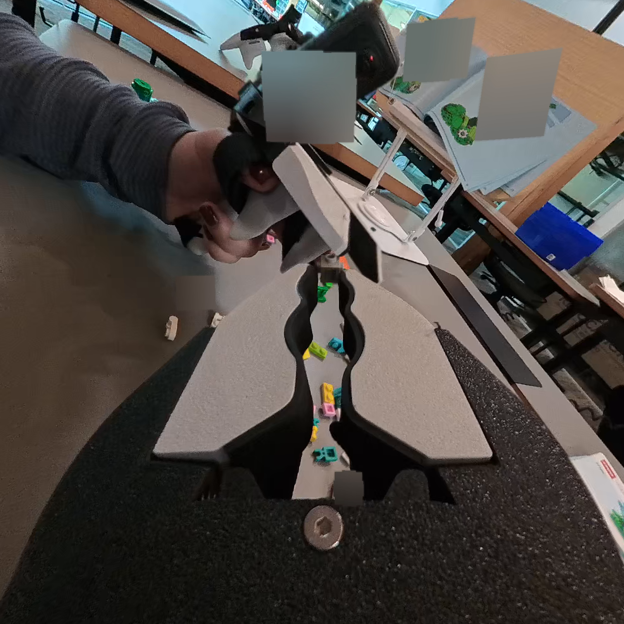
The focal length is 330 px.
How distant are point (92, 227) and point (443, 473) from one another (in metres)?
0.255

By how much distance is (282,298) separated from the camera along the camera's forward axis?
107 millimetres

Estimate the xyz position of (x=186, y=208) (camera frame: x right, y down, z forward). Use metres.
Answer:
(-0.088, -0.074, 0.237)

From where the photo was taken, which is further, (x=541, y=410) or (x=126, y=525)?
(x=541, y=410)

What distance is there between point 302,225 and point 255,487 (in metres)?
0.170

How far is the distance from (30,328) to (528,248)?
6.354ft

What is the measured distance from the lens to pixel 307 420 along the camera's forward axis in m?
0.078

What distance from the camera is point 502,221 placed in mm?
1845

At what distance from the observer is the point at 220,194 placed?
0.710ft

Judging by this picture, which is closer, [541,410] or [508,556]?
[508,556]

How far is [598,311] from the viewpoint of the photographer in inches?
58.34

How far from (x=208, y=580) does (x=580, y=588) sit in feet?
0.169

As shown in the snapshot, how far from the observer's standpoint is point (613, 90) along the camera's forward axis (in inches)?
15.30

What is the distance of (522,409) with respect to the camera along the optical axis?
0.232ft

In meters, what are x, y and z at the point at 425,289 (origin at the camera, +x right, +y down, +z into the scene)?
(0.179, -0.037, 0.508)

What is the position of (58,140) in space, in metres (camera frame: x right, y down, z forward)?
(-0.168, -0.116, 0.226)

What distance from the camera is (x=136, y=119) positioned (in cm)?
22.3

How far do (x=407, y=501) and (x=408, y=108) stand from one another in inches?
23.88

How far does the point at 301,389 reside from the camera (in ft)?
0.252
